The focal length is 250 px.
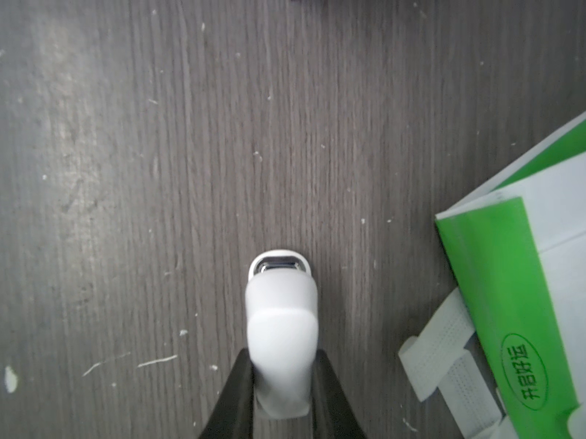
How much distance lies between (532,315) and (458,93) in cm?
10.7

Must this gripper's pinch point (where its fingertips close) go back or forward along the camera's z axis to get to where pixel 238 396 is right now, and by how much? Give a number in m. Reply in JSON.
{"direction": "back", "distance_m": 0.025}

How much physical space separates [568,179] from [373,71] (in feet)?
0.30

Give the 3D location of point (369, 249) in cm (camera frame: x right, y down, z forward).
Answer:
(3.9, 1.4, 12.6)

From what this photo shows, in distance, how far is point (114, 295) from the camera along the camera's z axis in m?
0.11

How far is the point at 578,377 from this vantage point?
11.3 centimetres

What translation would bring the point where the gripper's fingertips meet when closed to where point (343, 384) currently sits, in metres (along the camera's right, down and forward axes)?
(0.027, 0.029, 0.033)

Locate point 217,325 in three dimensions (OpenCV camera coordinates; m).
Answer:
(-0.035, 0.047, 0.115)

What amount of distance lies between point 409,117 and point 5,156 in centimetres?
17.7

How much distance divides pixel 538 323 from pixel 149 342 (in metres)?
0.18

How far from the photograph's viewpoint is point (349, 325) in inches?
4.97

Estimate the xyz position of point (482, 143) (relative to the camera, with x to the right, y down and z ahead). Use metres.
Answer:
(0.102, -0.038, 0.134)

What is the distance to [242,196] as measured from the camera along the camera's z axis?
0.11 m

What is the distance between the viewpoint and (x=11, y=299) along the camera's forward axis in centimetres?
9.9

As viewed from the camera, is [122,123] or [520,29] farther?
[520,29]

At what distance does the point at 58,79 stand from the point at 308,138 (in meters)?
0.10

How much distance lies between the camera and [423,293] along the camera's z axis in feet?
0.44

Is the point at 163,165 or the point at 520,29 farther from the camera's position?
the point at 520,29

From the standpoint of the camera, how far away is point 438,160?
0.13 m

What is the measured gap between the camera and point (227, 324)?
0.12 metres

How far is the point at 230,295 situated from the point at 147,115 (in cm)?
8.2

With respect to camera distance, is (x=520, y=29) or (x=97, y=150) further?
(x=520, y=29)

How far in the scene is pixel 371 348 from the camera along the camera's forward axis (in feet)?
0.42

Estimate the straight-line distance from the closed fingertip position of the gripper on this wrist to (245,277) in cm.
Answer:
4.0

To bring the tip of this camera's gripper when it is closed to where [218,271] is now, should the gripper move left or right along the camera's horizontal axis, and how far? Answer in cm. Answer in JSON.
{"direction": "left", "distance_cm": 3.4}
